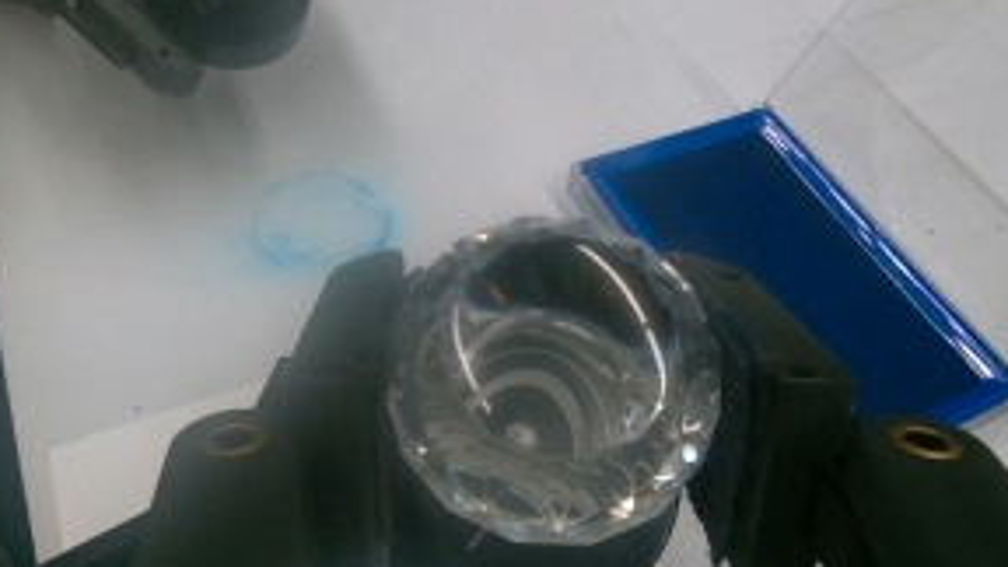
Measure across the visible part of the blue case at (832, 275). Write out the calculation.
Actual size ≈ 13.8 cm
Opposite edges: (653, 142), (1002, 401)
Size in pixels = √((1002 - 653)² + (401 - 142)²) = 435 px
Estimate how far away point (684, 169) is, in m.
0.274
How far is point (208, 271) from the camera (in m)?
0.251
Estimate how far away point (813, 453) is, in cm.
7.5
